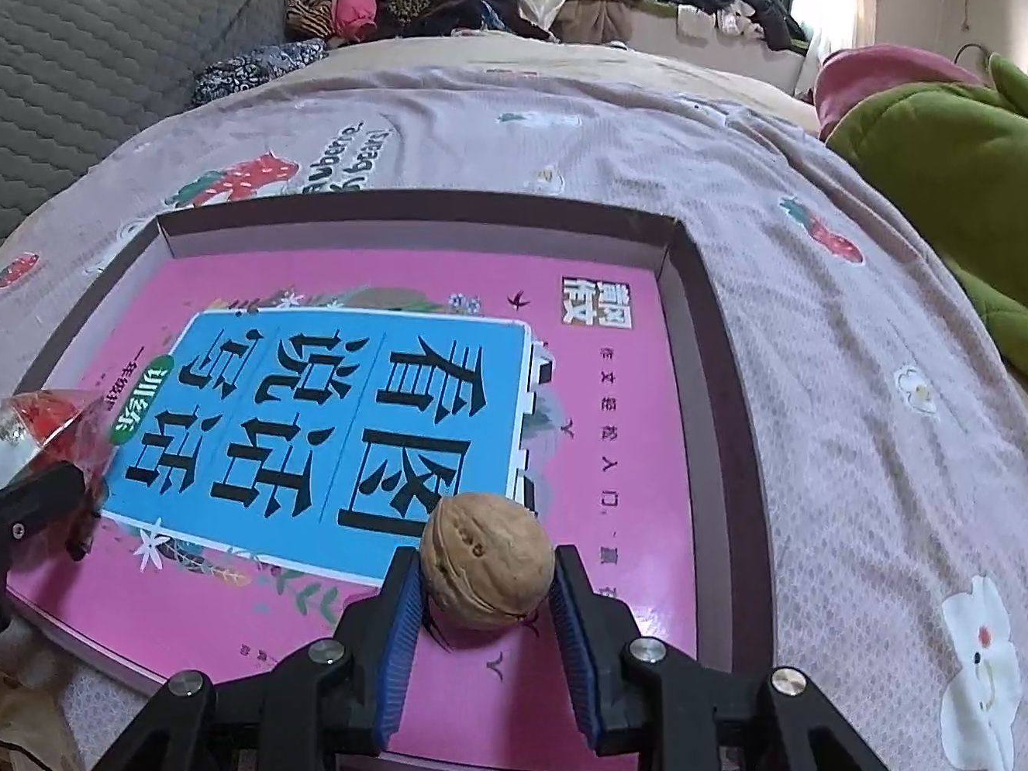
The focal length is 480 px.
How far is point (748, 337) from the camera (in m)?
0.194
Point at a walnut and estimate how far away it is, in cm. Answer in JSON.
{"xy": [486, 555], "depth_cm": 10.2}
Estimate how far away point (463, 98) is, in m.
0.402
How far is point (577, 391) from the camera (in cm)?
17.2
